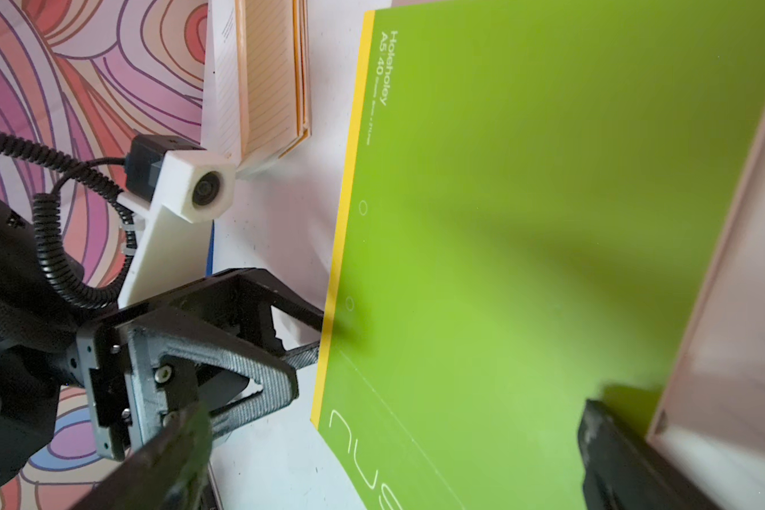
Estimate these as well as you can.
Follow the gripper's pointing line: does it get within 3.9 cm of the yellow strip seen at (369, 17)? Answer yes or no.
no

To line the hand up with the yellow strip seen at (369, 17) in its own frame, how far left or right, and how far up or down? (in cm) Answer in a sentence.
In the tool frame, pointing the fingers straight at the yellow strip seen at (369, 17) calls for a shift of 1.8 cm left and 8.1 cm up.

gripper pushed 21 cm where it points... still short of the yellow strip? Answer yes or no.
no

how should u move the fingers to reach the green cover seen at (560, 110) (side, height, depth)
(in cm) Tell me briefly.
Should be 4.5 cm right, 6.1 cm up and 5.0 cm forward.

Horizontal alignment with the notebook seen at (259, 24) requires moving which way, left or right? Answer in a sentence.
For the notebook seen at (259, 24), it's left.

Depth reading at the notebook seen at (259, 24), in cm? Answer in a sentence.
That's 32.1 cm.

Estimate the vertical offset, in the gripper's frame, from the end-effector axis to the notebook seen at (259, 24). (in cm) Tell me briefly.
Just 7.2 cm up.

